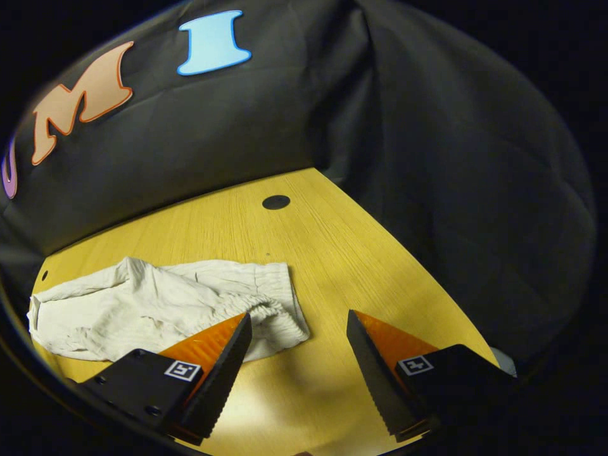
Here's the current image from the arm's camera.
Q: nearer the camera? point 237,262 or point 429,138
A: point 237,262
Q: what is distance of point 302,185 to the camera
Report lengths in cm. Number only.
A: 44.7
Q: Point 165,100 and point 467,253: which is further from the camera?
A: point 467,253
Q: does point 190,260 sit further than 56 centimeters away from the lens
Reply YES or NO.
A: NO.
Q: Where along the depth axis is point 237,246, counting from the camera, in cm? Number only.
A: 29.5
